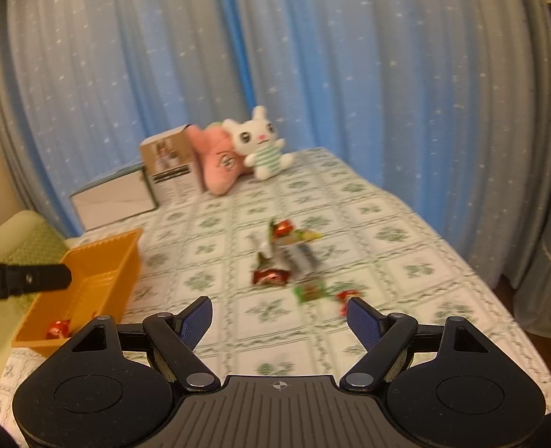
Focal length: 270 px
How distant is the loose snacks at column 284, row 261 from the spot at column 151, row 215? No need to be exact. Answer: Around 45 cm.
The orange tray at column 110, row 261 — depth? No need to be exact. Answer: Around 47 cm.
The spot at column 182, row 319 or the loose snacks at column 284, row 261: which one is nearer the camera? Answer: The spot at column 182, row 319 is closest.
Calculate the distance from the orange tray at column 110, row 261 to the spot at column 308, row 52. No need to be exact. Answer: Approximately 81 cm.
what is distance of the spot at column 87, row 121 to the camera
No need to be exact. Answer: About 93 cm from the camera.
